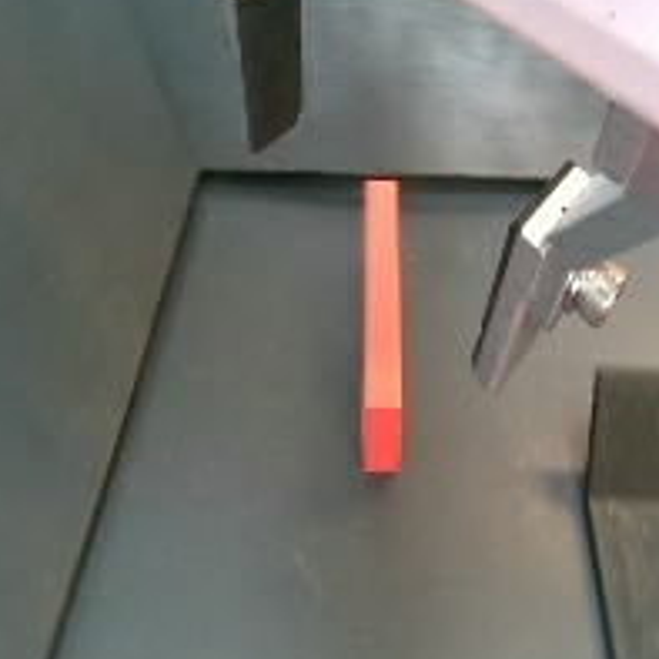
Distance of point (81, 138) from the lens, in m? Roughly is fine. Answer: 0.27 m.
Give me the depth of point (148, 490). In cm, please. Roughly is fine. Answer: 23 cm.
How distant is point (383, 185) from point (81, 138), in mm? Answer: 153 mm.
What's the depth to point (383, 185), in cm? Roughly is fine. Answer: 26 cm.
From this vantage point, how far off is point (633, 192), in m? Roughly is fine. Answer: 0.09 m.
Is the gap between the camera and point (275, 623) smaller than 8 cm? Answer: Nope.
